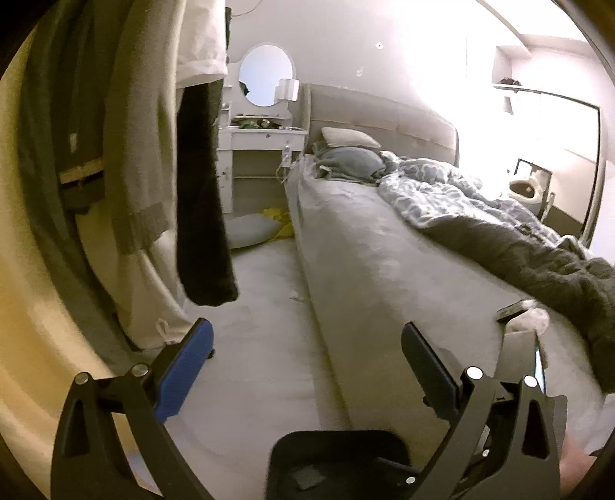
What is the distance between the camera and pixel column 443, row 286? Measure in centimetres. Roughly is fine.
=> Roughly 41 cm.
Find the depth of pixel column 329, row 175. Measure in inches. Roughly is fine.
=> Roughly 44 in.
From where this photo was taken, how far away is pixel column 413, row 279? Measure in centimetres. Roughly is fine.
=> Roughly 43 cm.
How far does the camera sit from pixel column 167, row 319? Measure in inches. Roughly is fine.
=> Roughly 15 in.
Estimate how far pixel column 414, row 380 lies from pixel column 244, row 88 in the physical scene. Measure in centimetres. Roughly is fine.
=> Roughly 189 cm.
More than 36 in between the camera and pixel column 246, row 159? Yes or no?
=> Yes.
